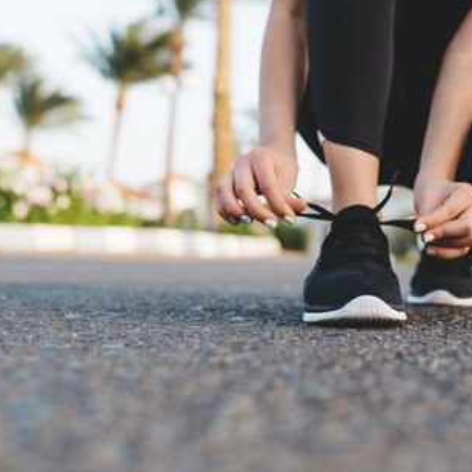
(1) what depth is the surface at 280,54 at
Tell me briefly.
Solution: Around 146cm.
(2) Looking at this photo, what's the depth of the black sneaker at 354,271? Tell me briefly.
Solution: Its depth is about 128cm.
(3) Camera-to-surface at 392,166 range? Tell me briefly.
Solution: It's roughly 165cm from the lens.
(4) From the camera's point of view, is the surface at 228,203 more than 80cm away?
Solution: yes
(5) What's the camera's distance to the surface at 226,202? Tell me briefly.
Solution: That's 129cm.
